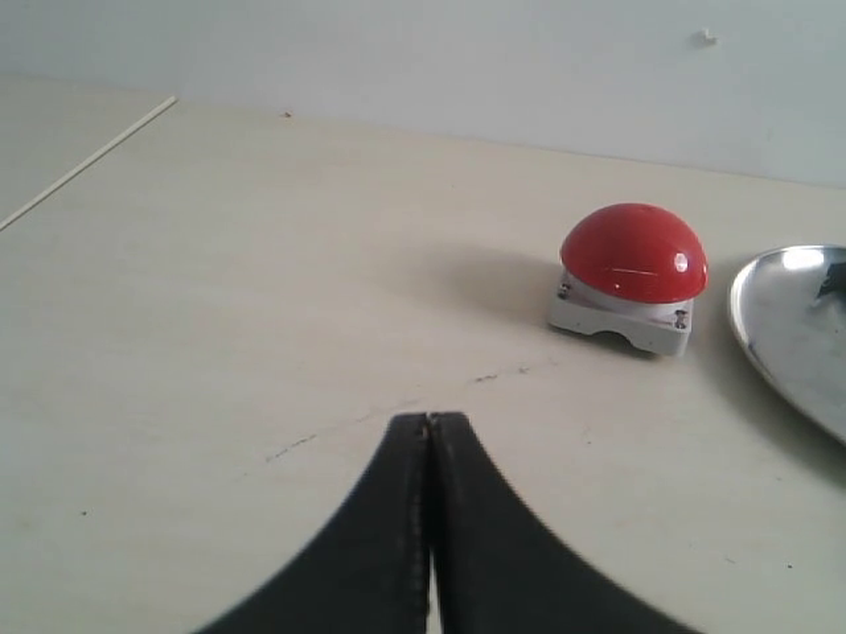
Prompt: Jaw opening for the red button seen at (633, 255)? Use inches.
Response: 3.5

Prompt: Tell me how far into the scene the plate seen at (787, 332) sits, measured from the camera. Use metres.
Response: 0.442

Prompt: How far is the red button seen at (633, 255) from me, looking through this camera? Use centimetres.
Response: 39.8

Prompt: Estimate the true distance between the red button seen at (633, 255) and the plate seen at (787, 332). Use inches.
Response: 5.3

